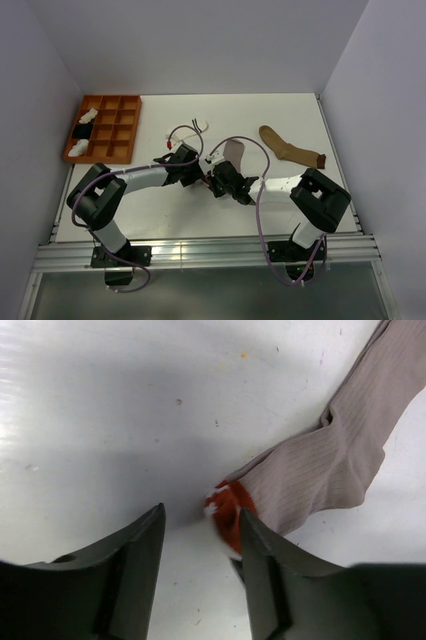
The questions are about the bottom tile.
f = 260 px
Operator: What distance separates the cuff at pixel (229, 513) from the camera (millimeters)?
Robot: 159
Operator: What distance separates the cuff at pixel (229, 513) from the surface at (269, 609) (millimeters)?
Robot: 90
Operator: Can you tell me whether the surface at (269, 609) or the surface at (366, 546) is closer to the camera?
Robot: surface at (269, 609)
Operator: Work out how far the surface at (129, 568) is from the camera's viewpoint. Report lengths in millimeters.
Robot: 86
